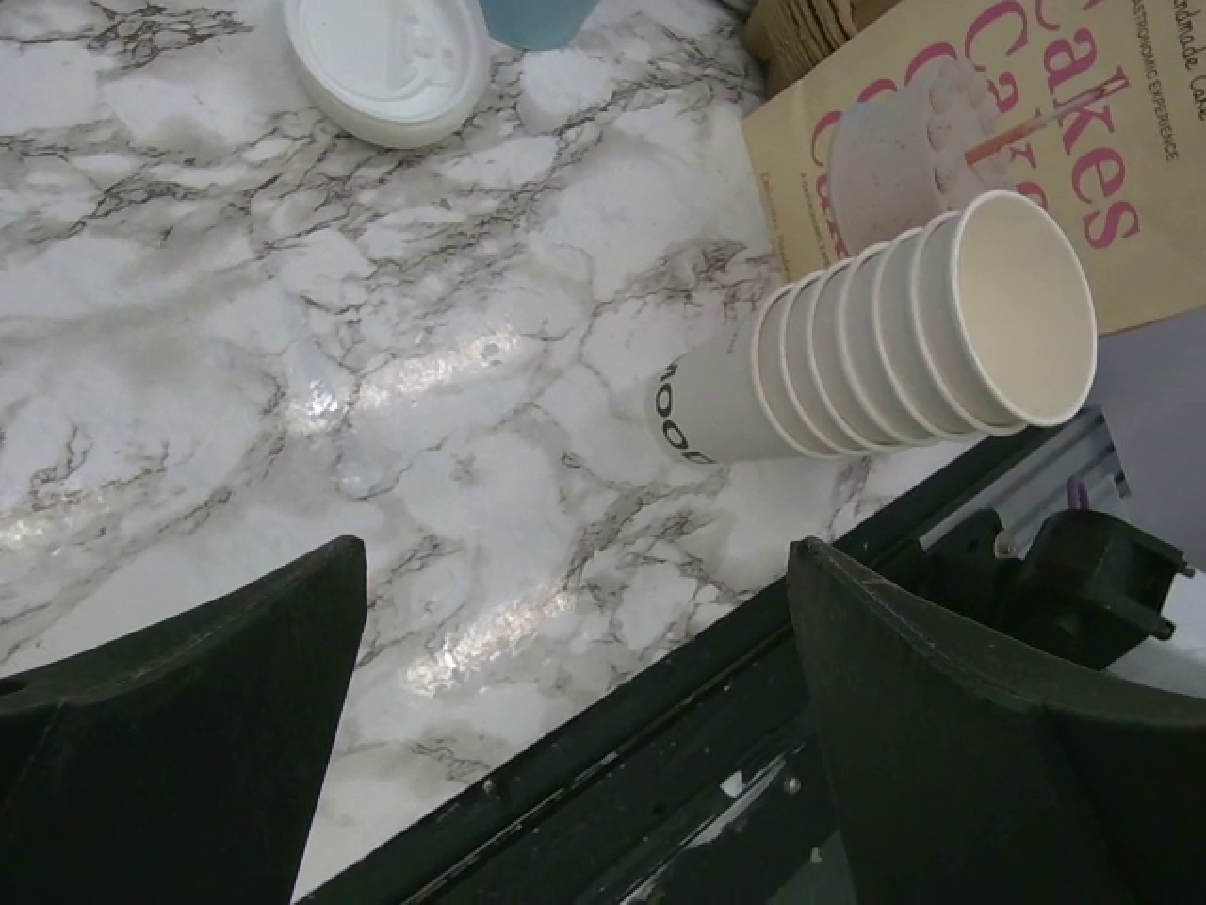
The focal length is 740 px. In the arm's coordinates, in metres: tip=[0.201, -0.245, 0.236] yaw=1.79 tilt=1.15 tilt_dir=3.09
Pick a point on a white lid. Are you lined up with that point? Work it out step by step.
White lid: pixel (396, 66)
Where the gripper would land, going straight down: (345, 585)
Gap right in the picture ≈ -0.001 m
Gap up in the picture ≈ 0.243 m
Picture right, in the arm's axes = (cos(yaw), sin(yaw)) = (cos(1.79), sin(1.79)) = (-0.217, 0.976)
Picture up, in the arm's axes = (-sin(yaw), cos(yaw)) = (-0.976, -0.217)
Move = gap right * picture right + gap up * picture up = -0.001 * (-0.217, 0.976) + 0.243 * (-0.976, -0.217) = (-0.237, -0.054) m
New position = tip + move = (0.201, -0.245) + (-0.237, -0.054) = (-0.036, -0.299) m
Distance to move = sqrt((-0.237)^2 + (-0.054)^2) = 0.243 m
Lined up (within 0.02 m)? 0.243 >= 0.02, so no
